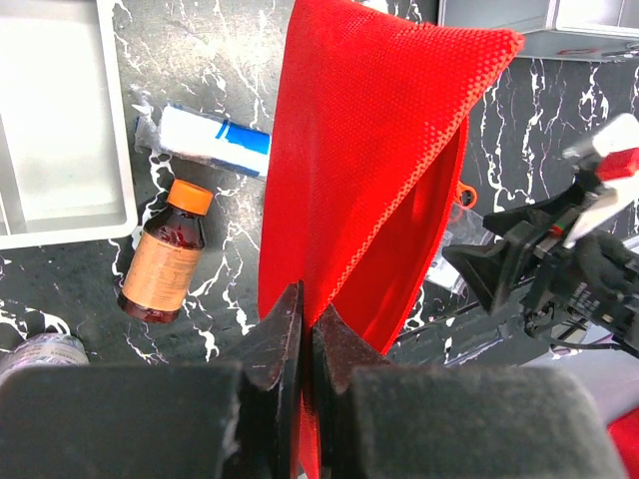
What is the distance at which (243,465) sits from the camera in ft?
0.13

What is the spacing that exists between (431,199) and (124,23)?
0.778 feet

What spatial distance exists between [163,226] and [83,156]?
72 millimetres

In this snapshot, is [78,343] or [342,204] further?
[78,343]

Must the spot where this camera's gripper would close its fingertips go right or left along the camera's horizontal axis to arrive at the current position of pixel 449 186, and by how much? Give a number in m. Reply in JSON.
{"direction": "right", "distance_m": 0.047}

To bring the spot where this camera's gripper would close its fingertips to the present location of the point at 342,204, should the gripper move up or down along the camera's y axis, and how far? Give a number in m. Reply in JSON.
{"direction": "up", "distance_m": 0.029}

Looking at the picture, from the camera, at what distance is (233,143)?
27.1 cm

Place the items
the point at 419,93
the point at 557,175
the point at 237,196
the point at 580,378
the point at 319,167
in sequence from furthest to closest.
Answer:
the point at 580,378, the point at 557,175, the point at 237,196, the point at 319,167, the point at 419,93

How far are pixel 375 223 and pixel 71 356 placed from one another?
27.1 cm

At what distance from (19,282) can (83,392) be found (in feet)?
1.00

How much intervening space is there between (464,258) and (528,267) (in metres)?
0.07

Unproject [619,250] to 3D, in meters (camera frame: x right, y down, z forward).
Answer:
(0.216, 0.006, 0.272)

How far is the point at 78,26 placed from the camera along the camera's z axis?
0.24 m

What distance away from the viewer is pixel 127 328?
312 millimetres

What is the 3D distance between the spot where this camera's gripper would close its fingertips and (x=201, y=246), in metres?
0.15

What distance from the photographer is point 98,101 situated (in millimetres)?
257

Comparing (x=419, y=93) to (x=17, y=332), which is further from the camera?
(x=17, y=332)

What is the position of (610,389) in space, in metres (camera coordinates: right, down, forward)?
(0.524, 0.259, 0.679)

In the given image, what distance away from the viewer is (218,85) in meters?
0.28

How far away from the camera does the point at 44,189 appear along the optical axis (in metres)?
0.26

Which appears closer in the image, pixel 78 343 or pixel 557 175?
pixel 78 343

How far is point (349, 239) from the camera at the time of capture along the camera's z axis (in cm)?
9.6

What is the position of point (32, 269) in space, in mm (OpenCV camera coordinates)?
(-197, 19, 272)

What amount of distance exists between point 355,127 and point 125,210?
0.21 meters

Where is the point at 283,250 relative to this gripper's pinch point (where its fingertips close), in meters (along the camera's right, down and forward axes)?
(-0.010, -0.016, 0.003)

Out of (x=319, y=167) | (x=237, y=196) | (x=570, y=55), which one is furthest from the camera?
(x=570, y=55)

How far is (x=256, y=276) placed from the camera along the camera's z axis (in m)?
0.34
